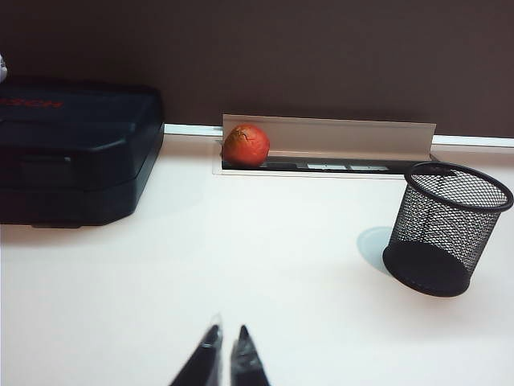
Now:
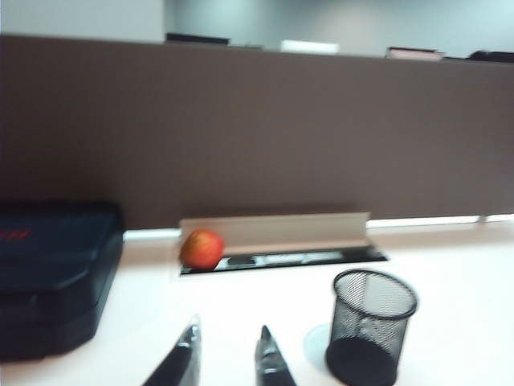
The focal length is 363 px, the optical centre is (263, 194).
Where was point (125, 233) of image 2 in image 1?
[164, 126]
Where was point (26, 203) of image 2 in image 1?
[63, 80]
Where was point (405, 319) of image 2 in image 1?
[498, 213]
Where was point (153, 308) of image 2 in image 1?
[194, 195]
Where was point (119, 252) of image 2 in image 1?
[158, 142]
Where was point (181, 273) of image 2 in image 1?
[223, 168]
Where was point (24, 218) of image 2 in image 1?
[60, 91]
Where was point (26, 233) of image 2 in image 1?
[62, 103]
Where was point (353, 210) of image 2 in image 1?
[418, 121]
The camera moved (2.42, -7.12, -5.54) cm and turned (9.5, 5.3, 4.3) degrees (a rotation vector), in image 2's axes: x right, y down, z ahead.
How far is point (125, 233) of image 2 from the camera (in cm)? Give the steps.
In image 1: (164, 126)
Lens distortion: small
With the camera's turn undone = (164, 126) rotated by (-9.5, -5.3, -4.3) degrees = (126, 195)
Disparity in y = 195 - 233 = -38 px
Pixels from centre = 195 - 194 = 1 px
Depth = (focal length * move down - pixels from centre * move ahead) / disparity = (363 * (-7.12) - 1 * (-5.54)) / (-38) = (-2584.56 - (-5.54)) / (-38) = -2579.02 / (-38) = 67.9 cm
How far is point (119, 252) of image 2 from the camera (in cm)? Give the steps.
In image 1: (158, 142)
Lens distortion: small
With the camera's turn undone = (158, 142) rotated by (-9.5, -5.3, -4.3) degrees = (120, 211)
Disparity in y = 211 - 252 = -41 px
Pixels from centre = 211 - 194 = 17 px
Depth = (focal length * move down - pixels from centre * move ahead) / disparity = (363 * (-7.12) - 17 * (-5.54)) / (-41) = (-2584.56 - (-94.18)) / (-41) = -2490.38 / (-41) = 60.7 cm
